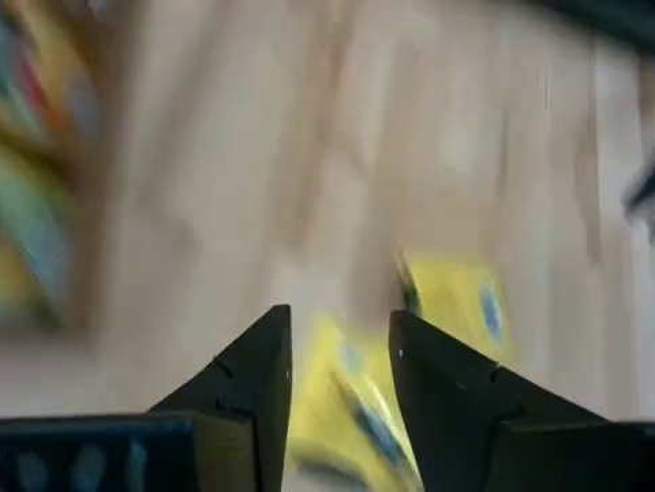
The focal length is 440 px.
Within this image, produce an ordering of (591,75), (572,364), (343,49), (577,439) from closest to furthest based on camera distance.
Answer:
(577,439), (572,364), (343,49), (591,75)

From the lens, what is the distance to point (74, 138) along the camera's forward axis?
21.3cm

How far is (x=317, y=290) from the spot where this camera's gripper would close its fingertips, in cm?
14.2

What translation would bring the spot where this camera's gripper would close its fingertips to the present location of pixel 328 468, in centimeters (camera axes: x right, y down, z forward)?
(-0.5, 9.1, 11.1)

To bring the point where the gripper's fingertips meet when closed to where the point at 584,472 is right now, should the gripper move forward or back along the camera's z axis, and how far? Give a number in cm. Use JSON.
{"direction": "back", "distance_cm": 6.4}

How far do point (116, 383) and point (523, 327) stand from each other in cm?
23.8

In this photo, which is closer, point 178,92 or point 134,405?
point 134,405

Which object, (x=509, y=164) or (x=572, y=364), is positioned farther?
(x=509, y=164)

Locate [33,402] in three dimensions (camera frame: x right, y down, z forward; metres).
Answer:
(-0.134, 0.071, 0.192)

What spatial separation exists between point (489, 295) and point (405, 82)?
0.16 meters

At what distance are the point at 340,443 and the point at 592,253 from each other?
0.23m

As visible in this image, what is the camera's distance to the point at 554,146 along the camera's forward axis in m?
0.35

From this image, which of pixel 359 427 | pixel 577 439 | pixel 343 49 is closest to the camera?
pixel 577 439

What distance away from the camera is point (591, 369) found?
11.40 inches

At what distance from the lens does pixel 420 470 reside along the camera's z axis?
8.8cm

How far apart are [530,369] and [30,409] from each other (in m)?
0.27

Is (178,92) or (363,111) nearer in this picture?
(178,92)

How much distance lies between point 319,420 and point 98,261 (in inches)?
5.47

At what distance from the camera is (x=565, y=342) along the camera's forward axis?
29.0cm

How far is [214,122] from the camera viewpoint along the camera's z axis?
26.7 cm

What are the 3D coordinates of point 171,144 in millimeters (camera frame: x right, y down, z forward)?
(-91, -59, 254)

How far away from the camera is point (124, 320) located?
0.706ft

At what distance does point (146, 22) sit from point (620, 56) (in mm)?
406

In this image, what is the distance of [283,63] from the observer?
0.30 m

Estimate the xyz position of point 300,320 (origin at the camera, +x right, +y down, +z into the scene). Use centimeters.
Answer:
(-1.5, 4.1, 24.3)

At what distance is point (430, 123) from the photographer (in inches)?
12.53

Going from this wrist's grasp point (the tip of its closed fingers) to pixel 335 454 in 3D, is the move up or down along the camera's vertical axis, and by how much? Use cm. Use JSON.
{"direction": "down", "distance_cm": 8.4}
